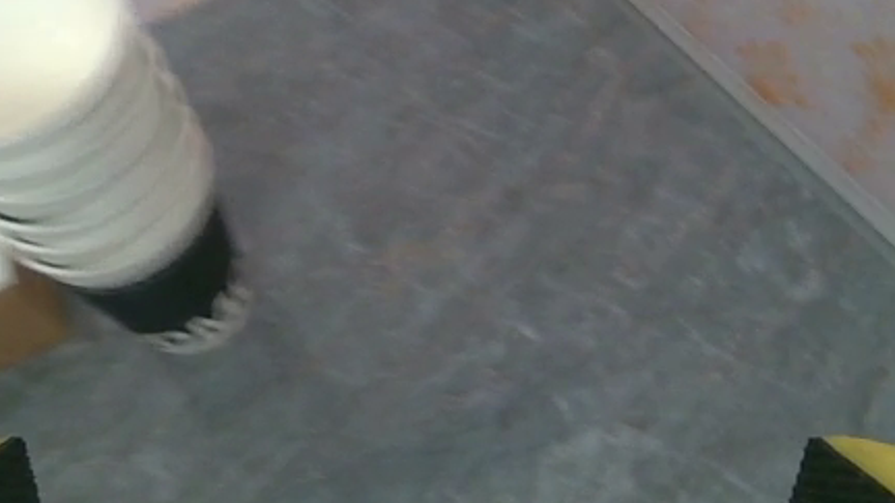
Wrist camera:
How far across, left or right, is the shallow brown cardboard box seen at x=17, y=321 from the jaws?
Left 194 mm.
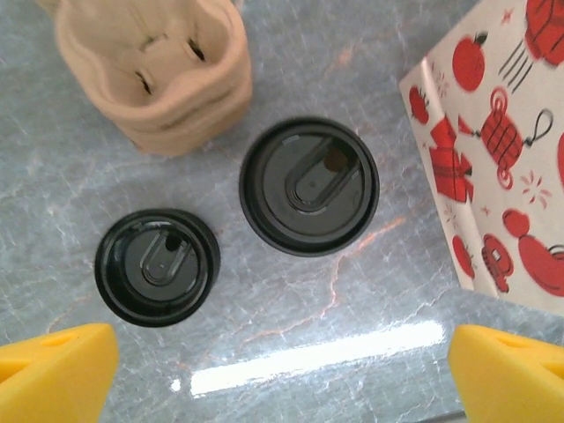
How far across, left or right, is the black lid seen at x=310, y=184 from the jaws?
Right 17 mm.
